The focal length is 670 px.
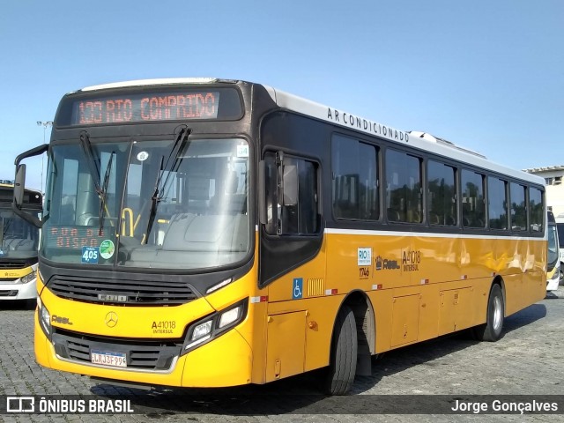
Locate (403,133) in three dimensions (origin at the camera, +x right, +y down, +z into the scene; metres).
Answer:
(1.78, -1.15, 9.84)

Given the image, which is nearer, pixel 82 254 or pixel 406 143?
pixel 82 254

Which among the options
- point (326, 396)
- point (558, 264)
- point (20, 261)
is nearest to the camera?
point (326, 396)

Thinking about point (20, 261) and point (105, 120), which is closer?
point (105, 120)

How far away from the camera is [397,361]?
10.7 m

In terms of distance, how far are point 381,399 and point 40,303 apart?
4.06 meters

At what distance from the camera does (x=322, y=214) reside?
7.61 metres

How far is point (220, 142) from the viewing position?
652 cm

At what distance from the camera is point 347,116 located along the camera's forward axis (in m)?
8.37

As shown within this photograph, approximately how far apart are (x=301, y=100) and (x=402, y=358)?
552 cm

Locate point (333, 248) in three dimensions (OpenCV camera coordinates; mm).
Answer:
(594, 422, 7711)

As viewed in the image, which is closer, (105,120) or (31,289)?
(105,120)

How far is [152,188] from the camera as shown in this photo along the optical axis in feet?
21.3

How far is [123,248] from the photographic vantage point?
6500mm

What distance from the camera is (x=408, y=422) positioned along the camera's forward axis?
22.9 feet

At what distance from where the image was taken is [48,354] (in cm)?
683

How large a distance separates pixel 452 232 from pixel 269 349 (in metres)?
5.64

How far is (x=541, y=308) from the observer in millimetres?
20297

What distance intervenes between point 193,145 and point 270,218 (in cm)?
103

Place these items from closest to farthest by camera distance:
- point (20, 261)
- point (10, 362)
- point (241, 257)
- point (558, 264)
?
point (241, 257)
point (10, 362)
point (20, 261)
point (558, 264)

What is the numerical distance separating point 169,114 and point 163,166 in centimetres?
58

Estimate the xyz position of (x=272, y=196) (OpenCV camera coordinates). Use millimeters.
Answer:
(-91, -152, 6582)

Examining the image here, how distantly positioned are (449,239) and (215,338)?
19.6ft
